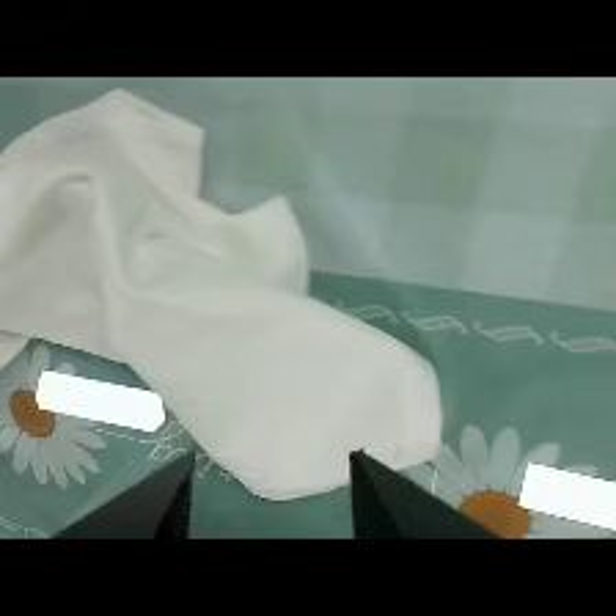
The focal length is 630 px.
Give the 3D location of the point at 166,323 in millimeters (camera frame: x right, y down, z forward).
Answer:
(-60, -11, 376)

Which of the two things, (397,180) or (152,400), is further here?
(152,400)

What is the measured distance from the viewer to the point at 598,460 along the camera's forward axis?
331 mm

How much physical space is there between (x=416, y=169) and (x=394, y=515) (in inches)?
7.75

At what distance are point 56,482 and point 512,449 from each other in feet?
1.015

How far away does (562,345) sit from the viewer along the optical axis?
31.3 centimetres

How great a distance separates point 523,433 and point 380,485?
0.676ft

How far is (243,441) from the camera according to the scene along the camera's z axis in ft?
1.242

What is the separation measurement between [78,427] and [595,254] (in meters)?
0.336

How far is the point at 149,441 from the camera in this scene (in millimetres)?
439

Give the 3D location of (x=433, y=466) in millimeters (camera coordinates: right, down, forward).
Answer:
(96, 72, 367)

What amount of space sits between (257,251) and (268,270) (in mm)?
12

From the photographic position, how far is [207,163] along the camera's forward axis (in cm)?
33.4

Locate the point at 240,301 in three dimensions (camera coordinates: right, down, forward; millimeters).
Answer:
(-15, -24, 361)

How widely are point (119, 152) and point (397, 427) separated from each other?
0.712 ft

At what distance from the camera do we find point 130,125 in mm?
339

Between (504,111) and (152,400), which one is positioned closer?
(504,111)

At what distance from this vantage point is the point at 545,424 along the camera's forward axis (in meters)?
0.332

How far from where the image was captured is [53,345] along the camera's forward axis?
16.83 inches

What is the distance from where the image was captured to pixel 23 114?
0.359 metres
